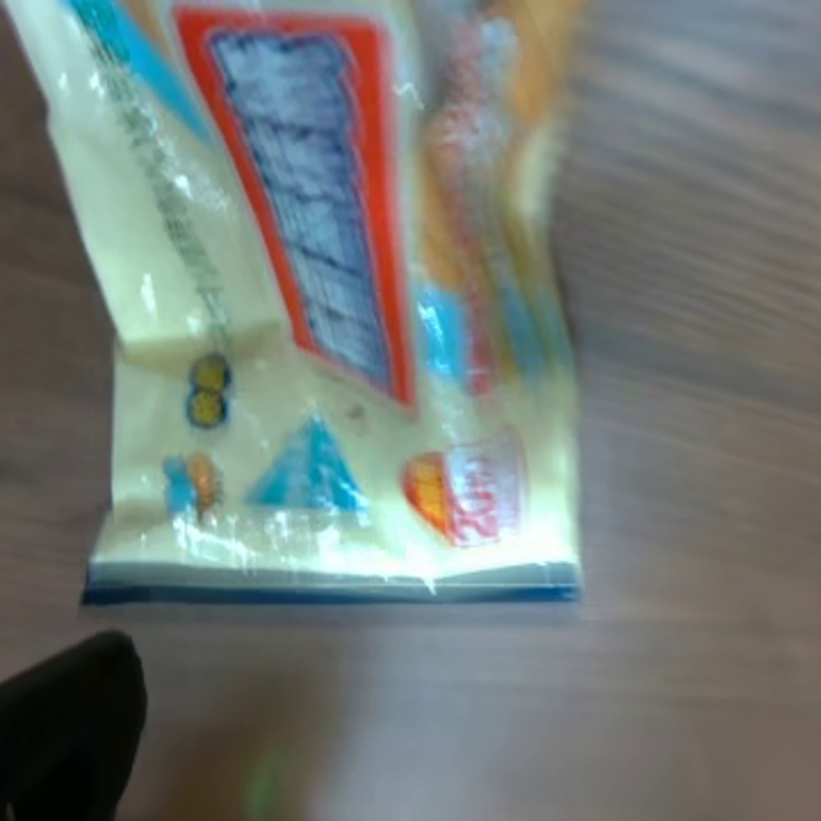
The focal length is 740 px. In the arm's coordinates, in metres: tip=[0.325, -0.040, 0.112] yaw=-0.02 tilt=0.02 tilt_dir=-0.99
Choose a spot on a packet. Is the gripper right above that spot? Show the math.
Packet: pixel (334, 320)
Going straight down, the gripper lands at: (510, 379)
Error right in the picture ~ -0.041 m
Error up in the picture ~ 0.013 m
Picture right, in the arm's axes = (cos(yaw), sin(yaw)) = (cos(-0.02), sin(-0.02)) = (1.000, -0.020)
Picture up, in the arm's axes = (-sin(yaw), cos(yaw)) = (0.020, 1.000)
Move = error right * picture right + error up * picture up = -0.041 * (1.000, -0.020) + 0.013 * (0.020, 1.000) = (-0.041, 0.014) m
Target = tip + move = (0.325, -0.040) + (-0.041, 0.014) = (0.284, -0.026) m
Distance to move = sqrt((-0.041)**2 + 0.014**2) = 0.043 m
Lined up (within 0.02 m)? 0.043 >= 0.02, so no
